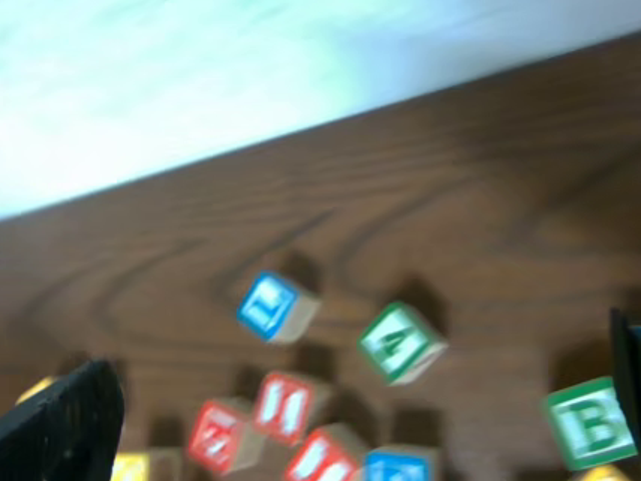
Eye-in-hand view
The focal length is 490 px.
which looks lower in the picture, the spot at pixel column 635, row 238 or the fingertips The fingertips
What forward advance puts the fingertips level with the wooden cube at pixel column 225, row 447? 11.6 centimetres
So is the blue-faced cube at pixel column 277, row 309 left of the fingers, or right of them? Left
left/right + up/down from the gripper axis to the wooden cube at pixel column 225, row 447 Left by 7.0 centimetres; down by 15.8 centimetres
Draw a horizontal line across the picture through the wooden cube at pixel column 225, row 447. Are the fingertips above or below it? Above
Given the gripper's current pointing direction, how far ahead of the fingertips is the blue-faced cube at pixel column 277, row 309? 15.9 centimetres
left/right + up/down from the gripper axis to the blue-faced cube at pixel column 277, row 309 Left by 4.3 centimetres; down by 9.7 centimetres
